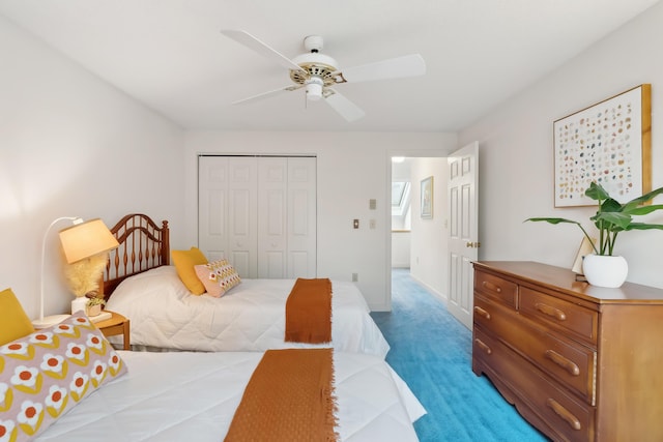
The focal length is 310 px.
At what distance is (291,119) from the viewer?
3516 millimetres

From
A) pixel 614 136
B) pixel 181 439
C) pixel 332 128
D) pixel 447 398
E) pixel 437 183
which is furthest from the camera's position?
pixel 437 183

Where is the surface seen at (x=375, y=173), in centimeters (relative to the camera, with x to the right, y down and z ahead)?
(59, -64, 408)

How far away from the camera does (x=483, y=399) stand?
213cm

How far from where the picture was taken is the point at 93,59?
2.18m

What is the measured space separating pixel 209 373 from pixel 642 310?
1.98m

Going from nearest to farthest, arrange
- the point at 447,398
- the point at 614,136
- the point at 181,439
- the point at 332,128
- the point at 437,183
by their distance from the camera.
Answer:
the point at 181,439 < the point at 614,136 < the point at 447,398 < the point at 332,128 < the point at 437,183

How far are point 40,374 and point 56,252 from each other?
1.40m

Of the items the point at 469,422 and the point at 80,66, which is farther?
the point at 80,66

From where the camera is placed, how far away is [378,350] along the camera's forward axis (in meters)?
2.34

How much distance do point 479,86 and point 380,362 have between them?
2368 mm

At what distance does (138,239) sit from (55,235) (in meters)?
0.91

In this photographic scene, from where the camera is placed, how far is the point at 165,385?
1.30 m

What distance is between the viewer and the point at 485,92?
2.73 metres

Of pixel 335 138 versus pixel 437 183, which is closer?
pixel 335 138

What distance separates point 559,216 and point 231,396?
2.46 metres

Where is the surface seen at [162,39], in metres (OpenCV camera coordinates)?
(-1.06, -1.14, 1.92)

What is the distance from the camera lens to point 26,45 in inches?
73.4

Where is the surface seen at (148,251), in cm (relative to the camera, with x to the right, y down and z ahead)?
(-190, 31, 318)

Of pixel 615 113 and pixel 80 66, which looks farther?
pixel 80 66

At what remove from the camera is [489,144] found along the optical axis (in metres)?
3.25

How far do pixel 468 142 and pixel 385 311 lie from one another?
2.40m

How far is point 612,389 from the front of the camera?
141cm
